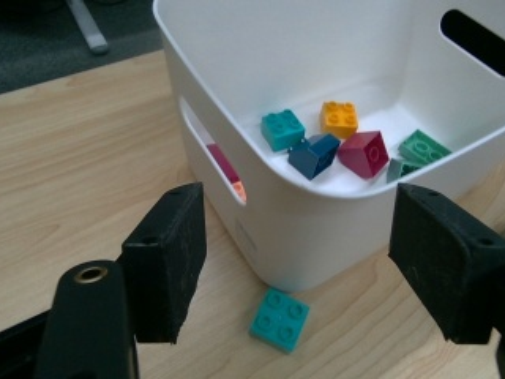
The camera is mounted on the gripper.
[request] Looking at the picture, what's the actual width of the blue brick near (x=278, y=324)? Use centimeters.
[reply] 3.0 centimeters
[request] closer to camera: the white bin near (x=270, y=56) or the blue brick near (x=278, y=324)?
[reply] The blue brick
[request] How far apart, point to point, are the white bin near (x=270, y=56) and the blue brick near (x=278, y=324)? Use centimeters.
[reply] 21.3 centimeters
